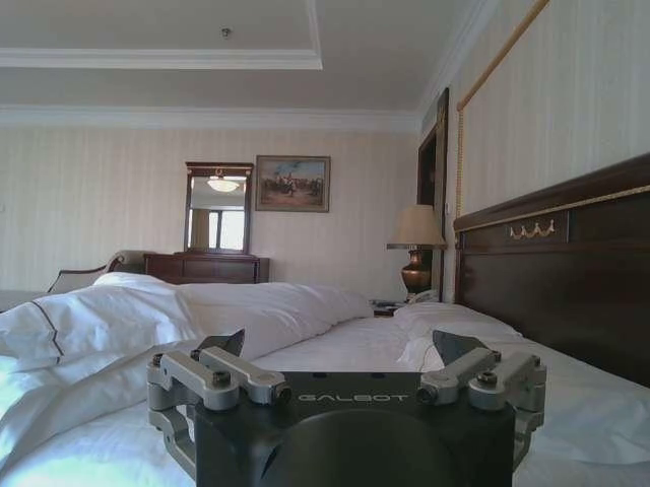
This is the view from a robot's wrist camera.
**which is deeper the spot at <542, 193> or the spot at <591, 273>**
The spot at <542, 193>

**The spot at <236, 201> nearer to the lens than the spot at <93, 332>?**
No

**So which is further, the spot at <90, 192> or the spot at <537, 325>?**
The spot at <90, 192>

**How far from the camera would you say the spot at <320, 184> is? Round it.**
4.1 m

**How far apart, point to point, are the spot at <90, 192> and the spot at <537, 325>? Round it.**
4.4 m

**Tell me the distance between the spot at <93, 332> and the spot at <591, 273>. Round it.**
1.2 m

